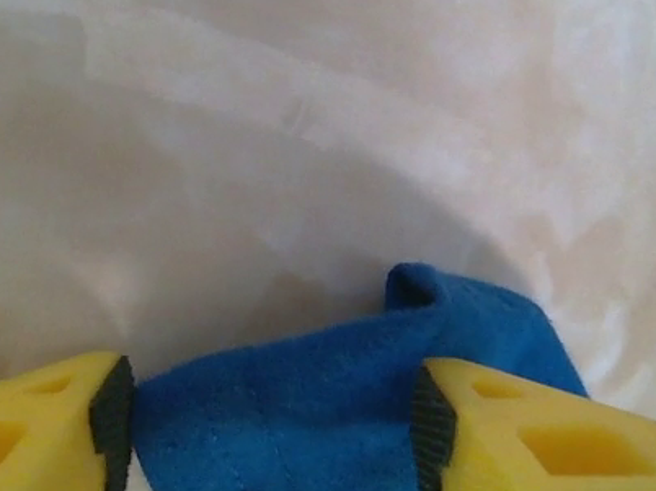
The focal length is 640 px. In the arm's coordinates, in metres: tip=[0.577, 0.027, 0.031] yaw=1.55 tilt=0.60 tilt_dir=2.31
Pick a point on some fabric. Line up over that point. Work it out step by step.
Fabric: pixel (281, 439)
Going straight down, the gripper lands at: (273, 386)
Gap right in the image ≈ 0.001 m
Gap up in the image ≈ -0.008 m
Image right, in the arm's axes = (cos(yaw), sin(yaw)) = (cos(1.55), sin(1.55)) = (0.021, 1.000)
Image up, in the arm's axes = (-sin(yaw), cos(yaw)) = (-1.000, 0.021)
Move = gap right × image right + gap up × image up = 0.001 × (0.021, 1.000) + (-0.008) × (-1.000, 0.021) = (0.008, 0.001) m
New position = tip + move = (0.577, 0.027) + (0.008, 0.001) = (0.585, 0.028) m
Distance to move = √(0.008² + 0.001²) = 0.008 m
Lined up to begin with (within 0.02 m)? 0.008 < 0.02, so yes
